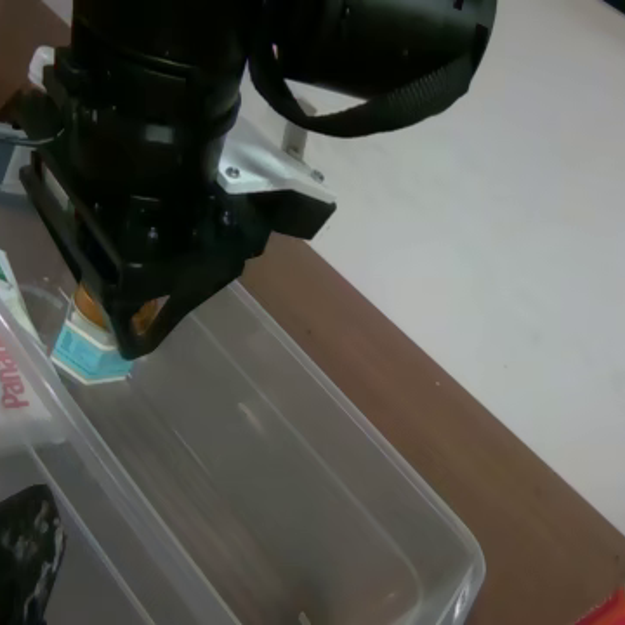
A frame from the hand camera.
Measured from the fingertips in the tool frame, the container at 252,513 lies 4.7 cm to the left, 16.4 cm down and 16.8 cm forward.
